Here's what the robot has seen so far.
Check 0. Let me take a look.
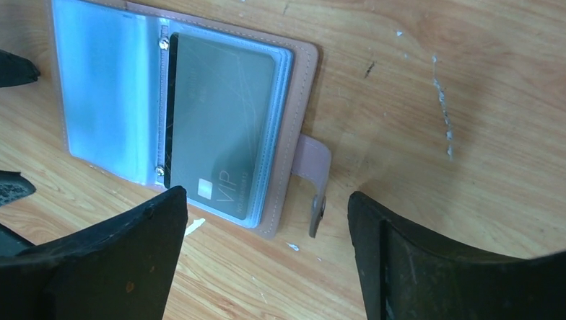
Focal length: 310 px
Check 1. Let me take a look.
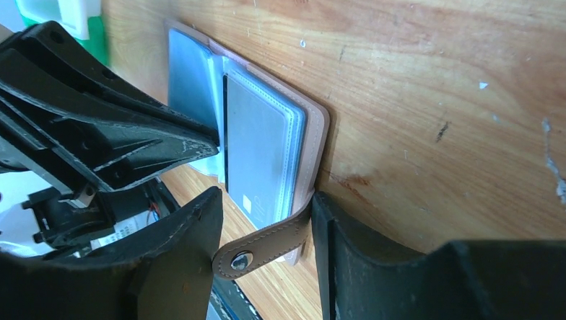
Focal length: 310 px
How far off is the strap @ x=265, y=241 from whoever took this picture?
13.0 cm
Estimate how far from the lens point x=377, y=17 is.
9.6 cm
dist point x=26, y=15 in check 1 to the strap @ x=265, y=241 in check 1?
41.0 cm
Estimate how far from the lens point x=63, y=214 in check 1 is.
39.2 cm
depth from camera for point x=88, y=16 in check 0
15.7 cm
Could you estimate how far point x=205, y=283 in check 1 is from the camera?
11.4 cm
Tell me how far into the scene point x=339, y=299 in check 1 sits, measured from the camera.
8.1 cm
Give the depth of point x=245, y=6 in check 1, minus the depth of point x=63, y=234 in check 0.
-10.7 cm
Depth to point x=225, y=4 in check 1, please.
16.0 cm
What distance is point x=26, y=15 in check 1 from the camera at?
34.6 cm
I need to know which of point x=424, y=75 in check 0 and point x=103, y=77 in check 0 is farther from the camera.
point x=103, y=77 in check 0
